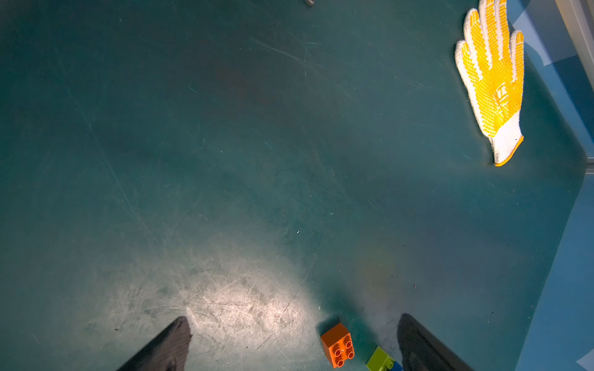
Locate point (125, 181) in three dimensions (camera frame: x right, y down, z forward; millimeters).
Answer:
(-127, -10, 157)

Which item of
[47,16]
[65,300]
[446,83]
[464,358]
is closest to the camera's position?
[47,16]

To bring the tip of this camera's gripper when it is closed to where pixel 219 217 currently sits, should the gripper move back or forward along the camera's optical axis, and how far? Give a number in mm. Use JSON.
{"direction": "forward", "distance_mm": 93}

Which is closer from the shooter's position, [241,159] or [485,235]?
[241,159]

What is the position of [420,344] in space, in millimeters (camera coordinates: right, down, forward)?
(47, 52, 78)

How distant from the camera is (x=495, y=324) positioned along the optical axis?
0.45m

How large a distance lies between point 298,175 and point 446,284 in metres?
0.33

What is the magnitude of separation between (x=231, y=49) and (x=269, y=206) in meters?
0.13

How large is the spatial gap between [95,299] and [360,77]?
30.4 cm

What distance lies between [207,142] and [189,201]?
0.05 metres

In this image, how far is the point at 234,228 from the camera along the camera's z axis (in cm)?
19.5

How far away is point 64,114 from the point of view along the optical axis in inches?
5.46

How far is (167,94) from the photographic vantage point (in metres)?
0.16

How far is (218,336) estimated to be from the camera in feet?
0.67

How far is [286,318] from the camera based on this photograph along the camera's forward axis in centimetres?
23.2

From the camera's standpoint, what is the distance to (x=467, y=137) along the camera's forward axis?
31.3 centimetres

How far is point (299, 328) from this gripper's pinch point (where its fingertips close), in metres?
0.17

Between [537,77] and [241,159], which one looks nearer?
[241,159]

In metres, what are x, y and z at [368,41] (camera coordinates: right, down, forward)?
(0.080, -0.154, 0.222)

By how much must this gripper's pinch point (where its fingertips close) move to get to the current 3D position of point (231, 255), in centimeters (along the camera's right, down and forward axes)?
(-5.9, 0.3, 10.2)

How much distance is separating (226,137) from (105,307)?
0.16 metres

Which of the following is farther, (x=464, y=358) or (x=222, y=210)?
(x=464, y=358)

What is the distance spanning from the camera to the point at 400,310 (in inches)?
12.21

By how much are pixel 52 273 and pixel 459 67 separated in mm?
462

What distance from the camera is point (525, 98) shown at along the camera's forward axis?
36.0 cm

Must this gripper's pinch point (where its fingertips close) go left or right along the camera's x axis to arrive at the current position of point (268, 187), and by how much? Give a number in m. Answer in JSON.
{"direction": "left", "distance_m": 0.025}

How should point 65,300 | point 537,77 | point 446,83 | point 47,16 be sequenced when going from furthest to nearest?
point 537,77, point 446,83, point 65,300, point 47,16
